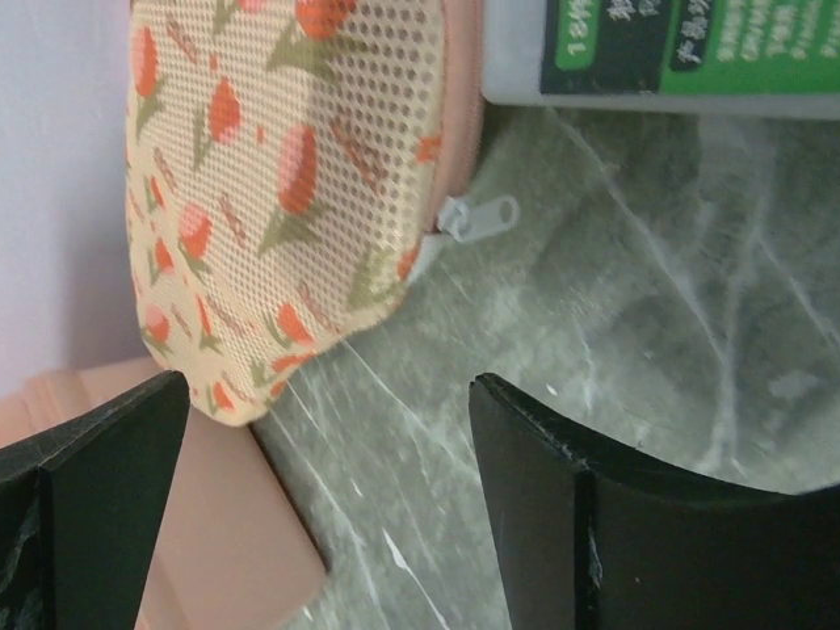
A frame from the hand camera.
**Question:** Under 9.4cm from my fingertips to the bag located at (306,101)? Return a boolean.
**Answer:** True

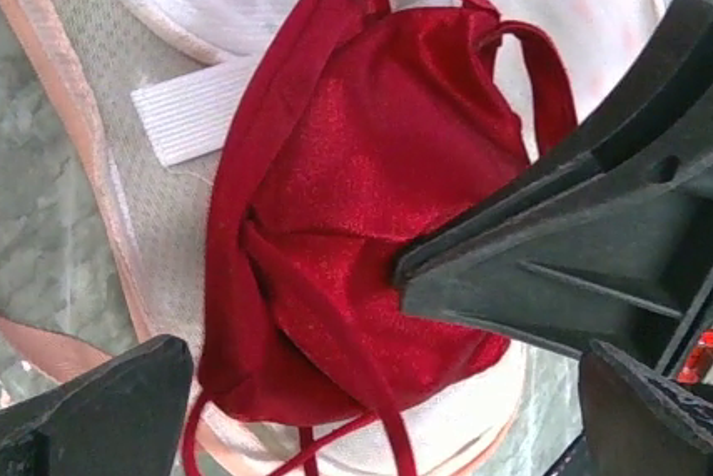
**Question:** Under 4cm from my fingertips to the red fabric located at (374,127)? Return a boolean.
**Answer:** False

